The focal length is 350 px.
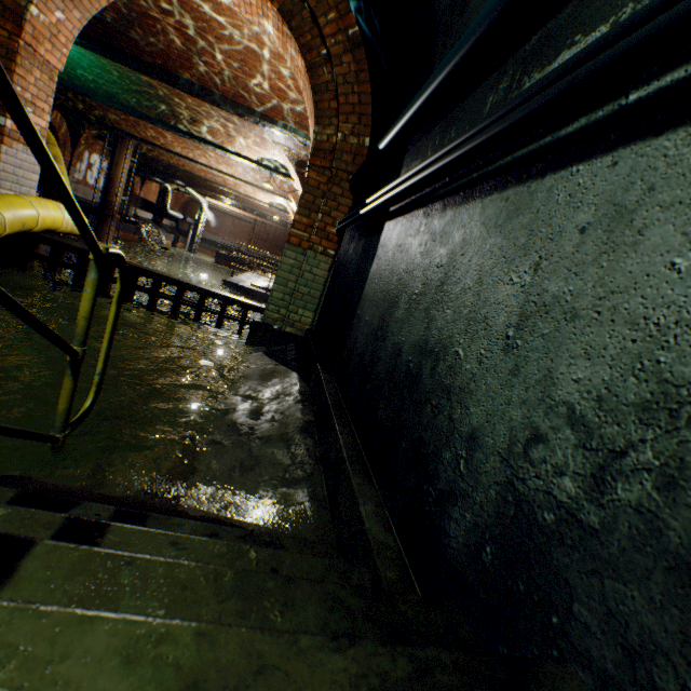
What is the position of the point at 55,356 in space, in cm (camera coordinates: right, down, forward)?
(-253, 10, 301)

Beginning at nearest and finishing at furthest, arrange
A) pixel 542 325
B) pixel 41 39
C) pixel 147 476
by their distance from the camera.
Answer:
1. pixel 542 325
2. pixel 147 476
3. pixel 41 39

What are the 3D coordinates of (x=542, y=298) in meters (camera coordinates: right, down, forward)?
(0.48, -0.11, 0.84)

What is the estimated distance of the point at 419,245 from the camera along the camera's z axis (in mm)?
1755

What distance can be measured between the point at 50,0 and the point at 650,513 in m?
6.19

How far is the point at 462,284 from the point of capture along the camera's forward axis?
1.23 metres

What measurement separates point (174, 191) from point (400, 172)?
1584 inches

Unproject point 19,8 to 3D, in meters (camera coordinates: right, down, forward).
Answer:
(-3.33, -3.45, 3.54)

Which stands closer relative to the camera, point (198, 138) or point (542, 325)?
point (542, 325)

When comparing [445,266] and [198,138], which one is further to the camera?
[198,138]

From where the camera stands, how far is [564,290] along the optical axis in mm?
781

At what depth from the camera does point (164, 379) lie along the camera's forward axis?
301cm

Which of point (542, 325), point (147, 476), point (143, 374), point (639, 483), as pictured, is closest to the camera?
point (639, 483)

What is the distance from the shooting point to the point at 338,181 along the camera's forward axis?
4.29 metres

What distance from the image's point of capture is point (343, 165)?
13.9ft

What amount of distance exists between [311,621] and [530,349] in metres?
0.74

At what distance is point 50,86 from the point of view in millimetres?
4176

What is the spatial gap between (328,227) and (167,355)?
2.47 metres

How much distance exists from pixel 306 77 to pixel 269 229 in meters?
34.9

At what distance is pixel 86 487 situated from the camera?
60.3 inches

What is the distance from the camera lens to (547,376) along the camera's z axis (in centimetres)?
75

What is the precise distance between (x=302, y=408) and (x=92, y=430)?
1285 mm

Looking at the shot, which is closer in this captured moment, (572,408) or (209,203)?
(572,408)
